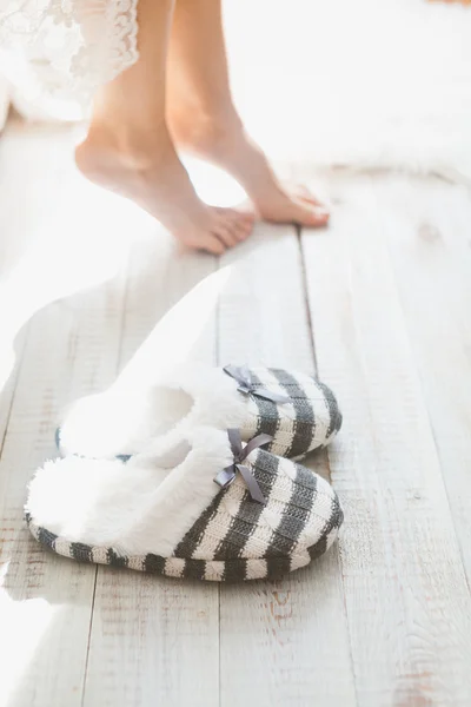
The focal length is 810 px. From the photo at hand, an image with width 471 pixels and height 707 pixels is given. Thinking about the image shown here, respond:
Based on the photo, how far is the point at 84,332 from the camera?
1235mm

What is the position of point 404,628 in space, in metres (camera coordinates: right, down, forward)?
(0.18, 0.30, 0.88)

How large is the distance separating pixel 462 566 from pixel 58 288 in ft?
2.46

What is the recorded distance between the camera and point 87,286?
1.32 metres

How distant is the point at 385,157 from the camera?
1.55 m

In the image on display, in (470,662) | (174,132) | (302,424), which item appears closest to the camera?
(470,662)

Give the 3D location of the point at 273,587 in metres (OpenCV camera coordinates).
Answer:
(0.04, 0.26, 0.92)

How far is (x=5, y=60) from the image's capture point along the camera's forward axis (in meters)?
1.20

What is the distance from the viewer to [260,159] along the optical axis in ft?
4.59

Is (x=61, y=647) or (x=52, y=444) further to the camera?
(x=52, y=444)

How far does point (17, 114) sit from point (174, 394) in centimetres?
90

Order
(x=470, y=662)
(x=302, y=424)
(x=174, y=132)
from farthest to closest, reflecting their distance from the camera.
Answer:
(x=174, y=132)
(x=302, y=424)
(x=470, y=662)

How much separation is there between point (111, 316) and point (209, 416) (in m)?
0.37

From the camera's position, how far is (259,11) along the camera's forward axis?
148 cm

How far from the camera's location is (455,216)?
144cm

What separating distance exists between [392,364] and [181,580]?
18.2 inches

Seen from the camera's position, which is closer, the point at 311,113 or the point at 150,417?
the point at 150,417

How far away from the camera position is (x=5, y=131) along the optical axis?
5.30 feet

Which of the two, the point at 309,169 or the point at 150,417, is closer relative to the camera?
the point at 150,417

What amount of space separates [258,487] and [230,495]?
0.11 ft

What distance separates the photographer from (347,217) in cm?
145

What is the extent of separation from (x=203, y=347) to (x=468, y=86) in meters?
0.78

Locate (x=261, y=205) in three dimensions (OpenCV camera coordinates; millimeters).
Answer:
(46, -258, 1418)
